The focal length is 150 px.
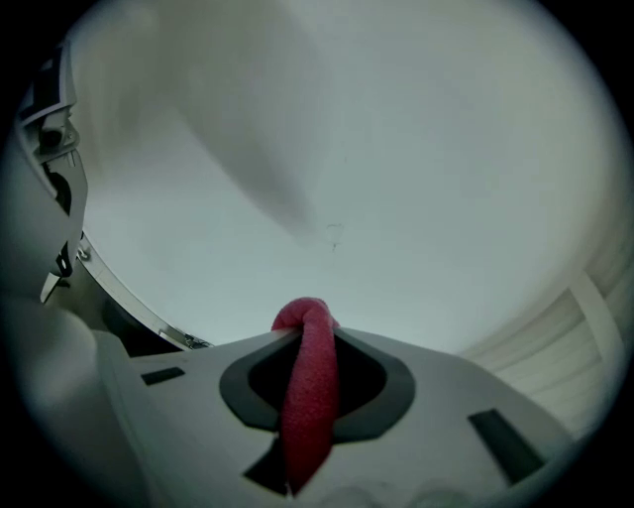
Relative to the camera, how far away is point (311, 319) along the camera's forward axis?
0.096m

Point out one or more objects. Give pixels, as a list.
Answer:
- pink cloth (306,397)
- white wall (396,148)
